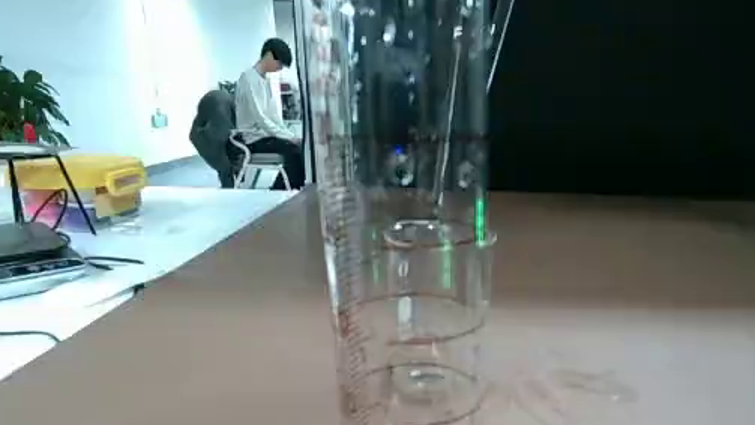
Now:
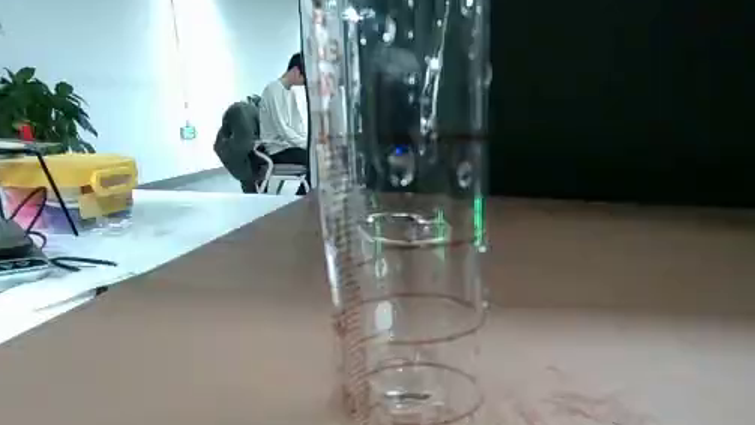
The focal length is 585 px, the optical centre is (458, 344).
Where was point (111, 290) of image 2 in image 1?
[148, 288]
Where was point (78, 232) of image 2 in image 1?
[96, 230]
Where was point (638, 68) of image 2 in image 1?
[616, 68]
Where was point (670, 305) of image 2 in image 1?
[651, 294]
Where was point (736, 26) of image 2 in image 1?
[706, 29]
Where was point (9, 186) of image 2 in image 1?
[29, 189]
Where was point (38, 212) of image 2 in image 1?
[61, 213]
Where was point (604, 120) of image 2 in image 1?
[584, 118]
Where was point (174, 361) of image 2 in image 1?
[226, 351]
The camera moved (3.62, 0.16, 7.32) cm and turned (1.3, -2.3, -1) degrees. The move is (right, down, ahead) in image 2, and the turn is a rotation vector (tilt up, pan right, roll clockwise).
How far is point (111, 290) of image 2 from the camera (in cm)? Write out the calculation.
Same point in image 1: (148, 288)
Lens distortion: small
With the camera's turn undone = (148, 288) rotated by (-1.3, 2.3, 1) degrees = (179, 297)
Parallax in x = 179 − 111 = 68 px
Pixels from centre = 179 − 458 = -279 px
Depth = (focal length × move right − pixels from centre × move ahead) / parallax = (585 × 3.62 − (-279) × 7.32) / 68 = (2117.7 − (-2042.28)) / 68 = 4159.98 / 68 = 61.2 cm
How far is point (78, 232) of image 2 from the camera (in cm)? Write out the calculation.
Same point in image 1: (96, 230)
Lens distortion: small
With the camera's turn undone = (96, 230) rotated by (-1.3, 2.3, 1) degrees = (131, 240)
Parallax in x = 131 − 78 = 53 px
Pixels from centre = 131 − 458 = -327 px
Depth = (focal length × move right − pixels from centre × move ahead) / parallax = (585 × 3.62 − (-327) × 7.32) / 53 = (2117.7 − (-2393.64)) / 53 = 4511.34 / 53 = 85.1 cm
